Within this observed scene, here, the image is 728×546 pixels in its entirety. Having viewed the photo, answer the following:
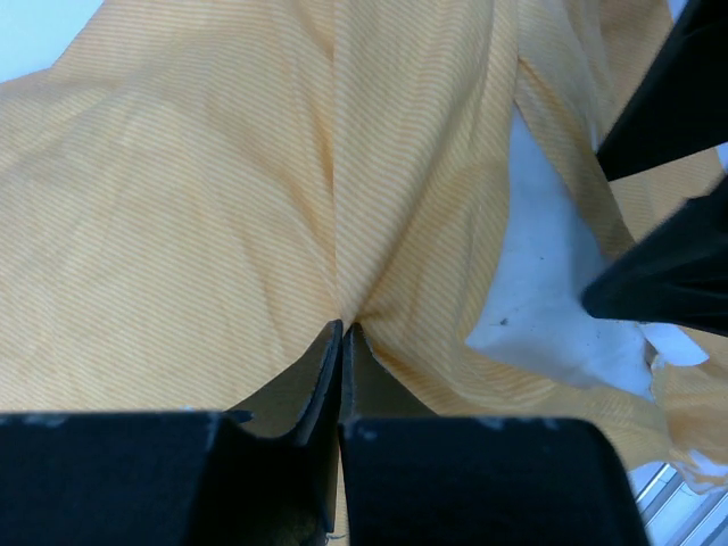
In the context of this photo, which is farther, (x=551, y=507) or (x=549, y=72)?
(x=549, y=72)

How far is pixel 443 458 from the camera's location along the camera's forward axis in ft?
0.10

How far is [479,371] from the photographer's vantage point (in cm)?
17.0

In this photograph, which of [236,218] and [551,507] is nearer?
[551,507]

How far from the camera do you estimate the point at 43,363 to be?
20.9 centimetres

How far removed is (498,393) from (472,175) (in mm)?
83

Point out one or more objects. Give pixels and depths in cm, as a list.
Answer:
- white pillow (547, 284): 17.2 cm

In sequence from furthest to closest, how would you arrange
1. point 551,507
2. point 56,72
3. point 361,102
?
point 56,72 > point 361,102 > point 551,507

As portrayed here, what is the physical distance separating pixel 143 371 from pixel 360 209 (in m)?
0.12

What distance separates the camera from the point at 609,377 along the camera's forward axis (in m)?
0.19

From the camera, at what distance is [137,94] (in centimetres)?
20.2

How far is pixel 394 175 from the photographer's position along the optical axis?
0.491ft

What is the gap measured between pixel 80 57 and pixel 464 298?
220mm

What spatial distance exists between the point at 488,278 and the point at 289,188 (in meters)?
0.09

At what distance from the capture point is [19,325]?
0.21 meters

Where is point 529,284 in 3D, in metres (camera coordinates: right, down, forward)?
(0.065, 0.002, 0.171)

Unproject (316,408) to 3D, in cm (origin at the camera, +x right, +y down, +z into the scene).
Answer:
(-0.8, 2.3, 8.0)

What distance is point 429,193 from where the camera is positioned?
16.1 cm
